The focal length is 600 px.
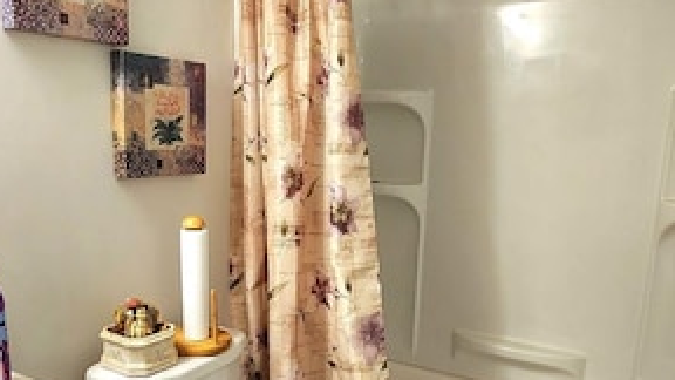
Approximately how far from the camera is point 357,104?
1.69 metres

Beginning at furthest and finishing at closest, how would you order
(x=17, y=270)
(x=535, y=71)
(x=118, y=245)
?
(x=535, y=71)
(x=118, y=245)
(x=17, y=270)

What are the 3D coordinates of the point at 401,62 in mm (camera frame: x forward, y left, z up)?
(2444, -236, 480)

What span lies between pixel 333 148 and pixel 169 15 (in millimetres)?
564

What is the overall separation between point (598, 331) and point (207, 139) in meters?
1.54

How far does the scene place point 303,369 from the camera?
1.76m

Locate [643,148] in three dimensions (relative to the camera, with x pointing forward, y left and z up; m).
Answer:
(2.11, -1.00, 0.12)

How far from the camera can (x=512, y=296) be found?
233 cm

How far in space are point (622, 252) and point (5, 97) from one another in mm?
1955

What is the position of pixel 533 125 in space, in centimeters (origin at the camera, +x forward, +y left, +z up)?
(226, -69, 21)

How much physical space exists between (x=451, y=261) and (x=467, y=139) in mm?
478

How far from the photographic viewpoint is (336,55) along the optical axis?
1.69m

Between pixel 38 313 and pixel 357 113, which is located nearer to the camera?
pixel 38 313

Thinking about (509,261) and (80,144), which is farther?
(509,261)

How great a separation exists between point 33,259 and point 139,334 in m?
0.29

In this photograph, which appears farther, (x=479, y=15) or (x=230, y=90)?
(x=479, y=15)

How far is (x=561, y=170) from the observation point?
2226mm

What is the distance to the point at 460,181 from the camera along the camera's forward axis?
2.39 meters

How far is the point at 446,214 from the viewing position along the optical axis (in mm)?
2418

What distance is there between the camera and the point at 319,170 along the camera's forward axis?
1.75 meters

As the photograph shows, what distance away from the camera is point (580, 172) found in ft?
7.21

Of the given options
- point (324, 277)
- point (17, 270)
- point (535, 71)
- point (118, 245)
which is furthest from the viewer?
point (535, 71)

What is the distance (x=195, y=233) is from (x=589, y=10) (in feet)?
5.07
